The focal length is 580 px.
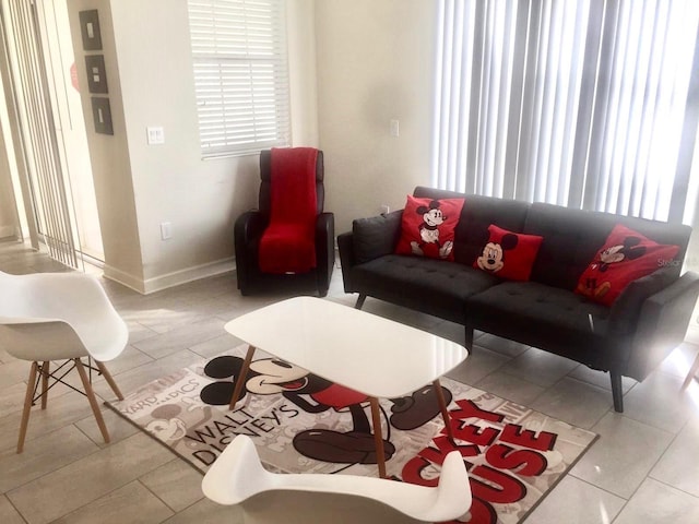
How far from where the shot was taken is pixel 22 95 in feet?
15.9

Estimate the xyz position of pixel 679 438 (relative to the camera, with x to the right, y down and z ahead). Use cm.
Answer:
(143, 77, 254)

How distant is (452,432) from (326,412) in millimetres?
596

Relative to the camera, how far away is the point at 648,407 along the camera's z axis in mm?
2771

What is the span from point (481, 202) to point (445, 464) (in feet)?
8.32

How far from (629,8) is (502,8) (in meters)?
0.79

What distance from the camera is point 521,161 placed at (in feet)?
12.6

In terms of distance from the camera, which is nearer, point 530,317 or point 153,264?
point 530,317

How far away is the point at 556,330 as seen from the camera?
112 inches

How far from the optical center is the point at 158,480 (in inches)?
90.4

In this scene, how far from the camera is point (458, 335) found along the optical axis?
3.55 metres

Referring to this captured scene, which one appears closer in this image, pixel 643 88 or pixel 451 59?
pixel 643 88

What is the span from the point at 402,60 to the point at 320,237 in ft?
4.77

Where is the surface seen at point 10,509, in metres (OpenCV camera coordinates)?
(-1.25, 0.91, 2.16)

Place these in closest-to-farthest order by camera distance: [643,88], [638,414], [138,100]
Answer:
[638,414], [643,88], [138,100]

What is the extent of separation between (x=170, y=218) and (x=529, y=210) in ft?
8.33

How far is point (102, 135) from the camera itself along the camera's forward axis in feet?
13.8

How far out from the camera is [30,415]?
108 inches

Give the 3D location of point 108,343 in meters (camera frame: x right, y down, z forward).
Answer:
(-1.07, 0.36, 2.59)

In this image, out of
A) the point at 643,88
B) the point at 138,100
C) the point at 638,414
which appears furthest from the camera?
the point at 138,100

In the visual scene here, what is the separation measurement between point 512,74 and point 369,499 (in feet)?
10.5

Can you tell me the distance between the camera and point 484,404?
281 cm
